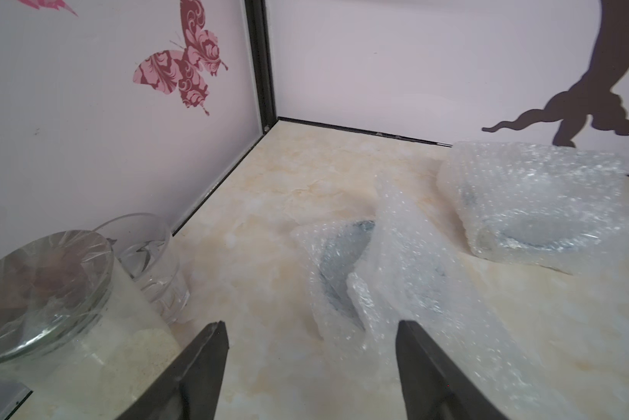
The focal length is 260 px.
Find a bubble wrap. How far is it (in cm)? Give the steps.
Pixel: (534, 197)
Endpoints: (536, 264), (553, 146)
Span in pixels = sqrt((553 - 536)**2 + (264 - 146)**2) = 119 px
Physical span ~ 12.5 cm
Distance from the camera = focal length * physical span / span in pixels = 260 * 12.5 / 119 = 27.3 cm
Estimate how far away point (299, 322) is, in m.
0.261
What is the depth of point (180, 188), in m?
0.426
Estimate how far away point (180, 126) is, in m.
0.411
